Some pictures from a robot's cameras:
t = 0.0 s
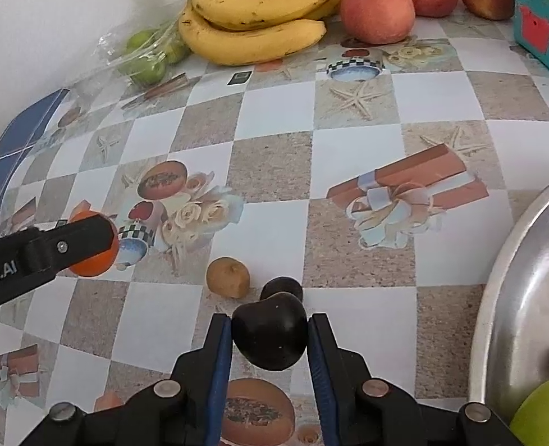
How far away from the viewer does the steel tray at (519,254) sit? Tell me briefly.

Around 142 mm.

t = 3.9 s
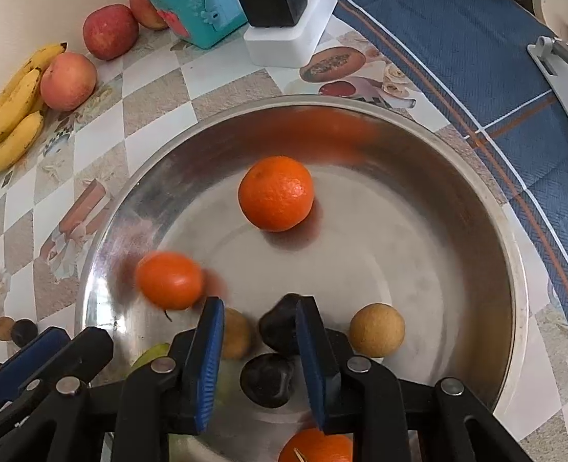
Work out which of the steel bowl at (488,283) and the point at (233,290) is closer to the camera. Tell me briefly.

The steel bowl at (488,283), I think.

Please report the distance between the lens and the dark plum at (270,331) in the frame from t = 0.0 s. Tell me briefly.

117 mm or so.

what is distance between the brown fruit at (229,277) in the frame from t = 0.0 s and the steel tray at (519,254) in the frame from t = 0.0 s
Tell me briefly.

About 161 mm.

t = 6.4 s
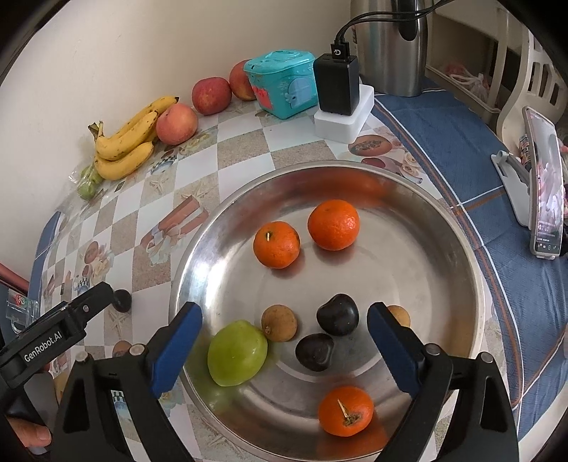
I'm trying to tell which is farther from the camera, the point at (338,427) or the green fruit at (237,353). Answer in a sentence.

I'd go with the green fruit at (237,353).

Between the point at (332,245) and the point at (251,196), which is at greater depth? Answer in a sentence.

The point at (251,196), it's more distant.

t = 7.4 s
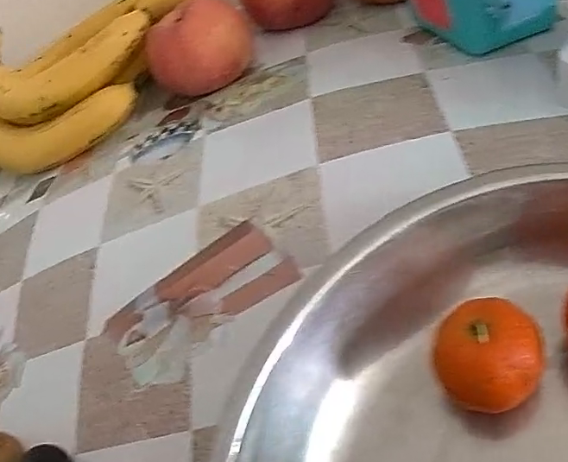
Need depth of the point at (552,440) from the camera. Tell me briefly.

146 mm or so.

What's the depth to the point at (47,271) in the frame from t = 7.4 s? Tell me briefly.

Depth: 312 mm.

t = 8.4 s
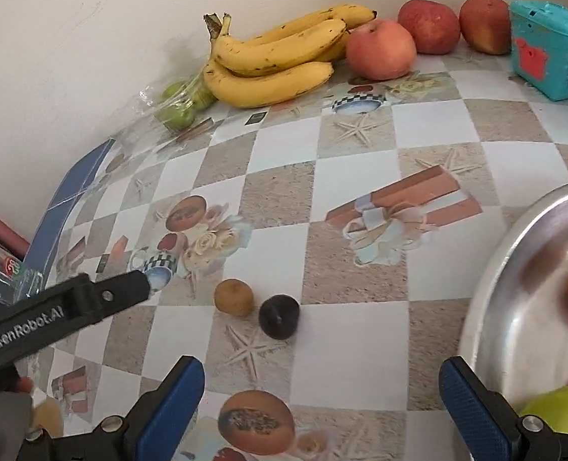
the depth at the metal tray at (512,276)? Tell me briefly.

Approximately 124 mm.

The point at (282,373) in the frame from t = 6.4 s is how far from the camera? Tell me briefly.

Estimated at 146 mm.

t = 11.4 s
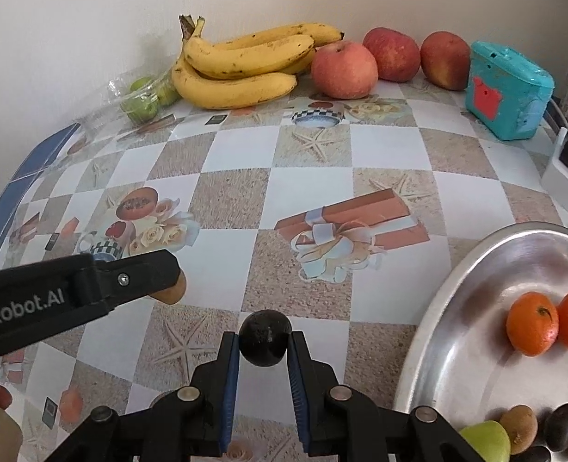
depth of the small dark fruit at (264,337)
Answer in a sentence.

I'd say 116 mm.

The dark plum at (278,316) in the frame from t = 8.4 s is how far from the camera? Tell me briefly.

Roughly 170 mm.

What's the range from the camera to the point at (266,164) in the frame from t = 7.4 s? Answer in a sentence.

The camera is 286 mm from the point at (266,164) in the frame from t = 7.4 s.

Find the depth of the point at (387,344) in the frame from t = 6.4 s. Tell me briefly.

Close to 84 mm.

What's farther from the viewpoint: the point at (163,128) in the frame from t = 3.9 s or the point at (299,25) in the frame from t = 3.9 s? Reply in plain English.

The point at (163,128) in the frame from t = 3.9 s, by depth.

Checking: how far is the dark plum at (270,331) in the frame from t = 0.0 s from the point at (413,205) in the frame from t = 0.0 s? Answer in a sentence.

I get 135 mm.

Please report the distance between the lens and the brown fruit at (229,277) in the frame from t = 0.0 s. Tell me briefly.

About 198 mm.

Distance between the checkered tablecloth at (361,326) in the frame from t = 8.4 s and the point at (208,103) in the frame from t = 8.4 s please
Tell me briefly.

About 382 mm apart.

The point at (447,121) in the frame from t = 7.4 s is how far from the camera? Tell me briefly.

Somewhere near 259 mm.

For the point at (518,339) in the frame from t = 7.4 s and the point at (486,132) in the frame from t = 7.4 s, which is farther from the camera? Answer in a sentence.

I'd go with the point at (486,132) in the frame from t = 7.4 s.

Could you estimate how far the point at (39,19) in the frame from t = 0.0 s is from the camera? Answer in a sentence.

The point at (39,19) in the frame from t = 0.0 s sits about 428 mm away.

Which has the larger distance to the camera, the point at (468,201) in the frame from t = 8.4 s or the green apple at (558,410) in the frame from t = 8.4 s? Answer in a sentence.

My answer is the point at (468,201) in the frame from t = 8.4 s.

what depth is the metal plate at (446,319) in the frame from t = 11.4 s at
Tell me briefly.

Estimated at 122 mm.

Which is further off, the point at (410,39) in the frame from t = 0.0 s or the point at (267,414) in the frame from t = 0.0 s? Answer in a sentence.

The point at (410,39) in the frame from t = 0.0 s is the farther one.

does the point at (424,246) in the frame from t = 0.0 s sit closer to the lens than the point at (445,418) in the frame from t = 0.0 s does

nope

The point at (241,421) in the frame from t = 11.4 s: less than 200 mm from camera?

yep

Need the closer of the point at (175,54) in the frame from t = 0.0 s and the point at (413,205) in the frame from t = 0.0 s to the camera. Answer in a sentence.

The point at (413,205) in the frame from t = 0.0 s is the nearer one.

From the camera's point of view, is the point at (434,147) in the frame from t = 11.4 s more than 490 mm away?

nope

